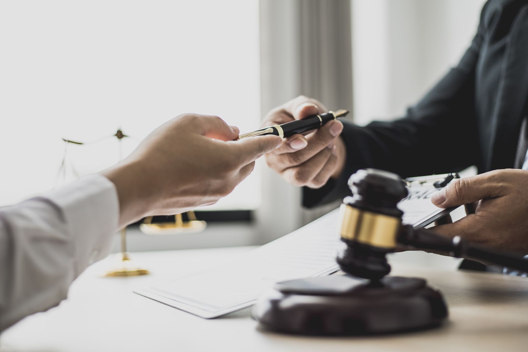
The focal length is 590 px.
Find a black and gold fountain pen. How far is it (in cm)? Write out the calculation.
Pixel: (298, 125)
Edge pixels: (239, 139), (348, 112)
Size in pixels = sqrt((348 - 239)^2 + (139 - 112)^2) = 112 px
Real size: about 12.6 cm
Depth = focal length * real size / size in pixels = 590 * 12.6 / 112 = 66.4 cm
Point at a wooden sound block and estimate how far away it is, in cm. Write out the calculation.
Pixel: (350, 306)
Edge pixels: (253, 308), (445, 305)
Size in pixels = sqrt((445 - 253)^2 + (308 - 305)^2) = 192 px
Real size: about 13.1 cm
Depth = focal length * real size / size in pixels = 590 * 13.1 / 192 = 40.3 cm
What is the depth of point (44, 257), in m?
0.418
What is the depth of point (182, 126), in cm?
49.1
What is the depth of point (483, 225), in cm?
53.6
